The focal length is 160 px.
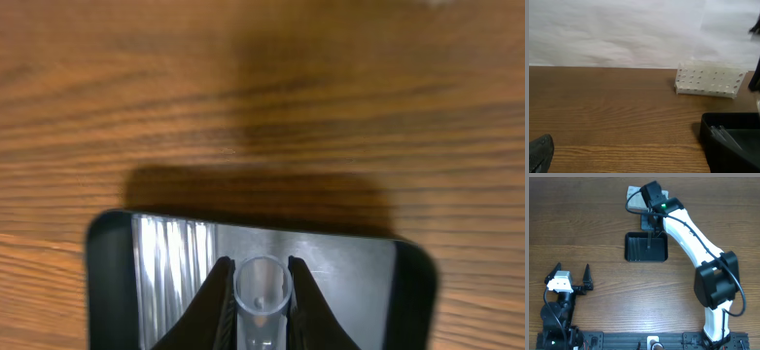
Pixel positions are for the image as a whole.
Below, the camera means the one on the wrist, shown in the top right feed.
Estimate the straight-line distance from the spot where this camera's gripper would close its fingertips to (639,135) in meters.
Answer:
0.243

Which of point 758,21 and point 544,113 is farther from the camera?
point 544,113

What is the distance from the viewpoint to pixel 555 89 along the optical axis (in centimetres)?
45.1

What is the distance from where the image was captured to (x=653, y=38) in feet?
1.946

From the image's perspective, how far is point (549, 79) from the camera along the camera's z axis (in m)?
0.497

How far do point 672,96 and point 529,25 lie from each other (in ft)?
1.809

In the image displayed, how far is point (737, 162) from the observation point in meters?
0.072

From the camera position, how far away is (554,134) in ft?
0.999

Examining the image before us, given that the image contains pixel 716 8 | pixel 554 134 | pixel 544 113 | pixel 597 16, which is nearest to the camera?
pixel 554 134

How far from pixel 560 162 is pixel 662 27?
1.702ft

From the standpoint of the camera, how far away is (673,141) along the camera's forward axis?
12.85 inches

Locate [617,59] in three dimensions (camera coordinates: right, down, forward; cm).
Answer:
(-10.8, -10.7, 61.8)

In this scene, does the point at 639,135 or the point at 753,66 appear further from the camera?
the point at 753,66

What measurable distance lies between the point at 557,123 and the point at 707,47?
59.2 cm

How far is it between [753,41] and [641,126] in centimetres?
58.9

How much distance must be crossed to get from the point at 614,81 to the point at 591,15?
0.242 metres

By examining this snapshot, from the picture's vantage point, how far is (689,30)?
59.9 cm

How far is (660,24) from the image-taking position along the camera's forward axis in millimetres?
571

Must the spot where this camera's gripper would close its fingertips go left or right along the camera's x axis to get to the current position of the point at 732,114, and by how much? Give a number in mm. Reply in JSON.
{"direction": "right", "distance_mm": 199}

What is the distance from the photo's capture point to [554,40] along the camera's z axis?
0.547 meters

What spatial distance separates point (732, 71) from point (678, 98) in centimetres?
17.2

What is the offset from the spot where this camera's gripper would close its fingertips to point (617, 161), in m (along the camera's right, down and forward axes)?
(-0.038, 0.098, 0.176)

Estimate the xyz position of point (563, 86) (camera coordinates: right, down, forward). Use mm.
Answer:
(-257, 1, 469)

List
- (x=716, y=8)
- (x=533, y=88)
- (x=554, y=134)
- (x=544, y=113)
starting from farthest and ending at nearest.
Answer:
(x=716, y=8) > (x=533, y=88) > (x=544, y=113) > (x=554, y=134)

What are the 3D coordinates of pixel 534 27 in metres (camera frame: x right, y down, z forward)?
(-0.392, -0.213, 0.516)

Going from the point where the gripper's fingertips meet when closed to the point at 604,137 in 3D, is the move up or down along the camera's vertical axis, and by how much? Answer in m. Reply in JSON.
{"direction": "down", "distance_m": 0.069}

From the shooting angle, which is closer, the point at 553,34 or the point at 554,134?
the point at 554,134
